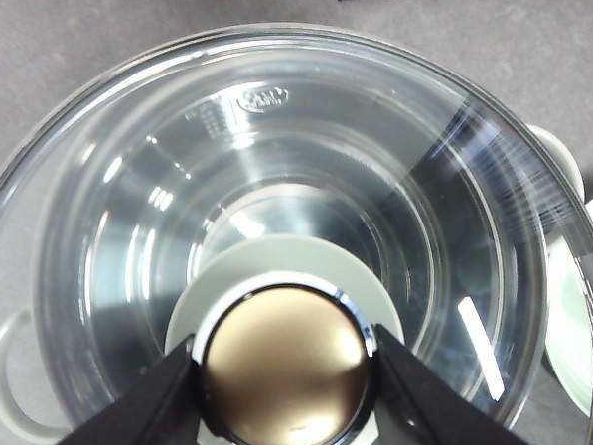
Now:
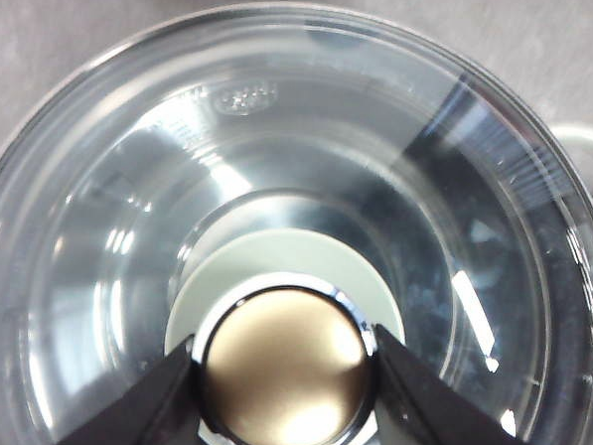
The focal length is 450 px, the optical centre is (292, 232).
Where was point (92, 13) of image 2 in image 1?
[131, 24]
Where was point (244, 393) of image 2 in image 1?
moved
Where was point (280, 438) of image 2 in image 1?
moved
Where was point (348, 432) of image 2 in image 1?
moved
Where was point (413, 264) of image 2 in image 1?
[396, 242]
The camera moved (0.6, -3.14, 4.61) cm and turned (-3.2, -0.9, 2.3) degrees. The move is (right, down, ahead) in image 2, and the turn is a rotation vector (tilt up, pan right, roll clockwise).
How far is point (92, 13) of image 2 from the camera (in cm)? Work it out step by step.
In image 1: (131, 24)
Lens distortion: small
With the camera's turn undone = (131, 24) rotated by (3.2, 0.9, -2.3) degrees = (126, 1)
Disparity in x = 126 - 92 = 34 px
Pixels from centre = 126 - 292 = -166 px
Depth = (focal length · move right - pixels from centre · move ahead) / disparity = (450 · 0.6 - (-166) · 4.61) / 34 = (270 - (-765.26)) / 34 = 1035.26 / 34 = 30.4 cm
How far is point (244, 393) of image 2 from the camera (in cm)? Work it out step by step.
In image 1: it moved, so can't triangulate
Estimated depth ≈ 10.0 cm
